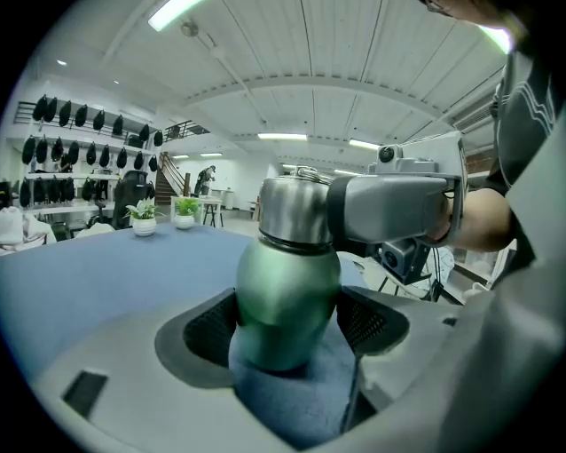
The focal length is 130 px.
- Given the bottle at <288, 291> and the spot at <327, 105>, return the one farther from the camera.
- the spot at <327, 105>
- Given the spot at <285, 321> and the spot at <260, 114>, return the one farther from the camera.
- the spot at <260, 114>
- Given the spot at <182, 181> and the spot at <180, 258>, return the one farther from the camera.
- the spot at <182, 181>
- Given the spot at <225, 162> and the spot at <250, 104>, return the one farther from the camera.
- the spot at <225, 162>
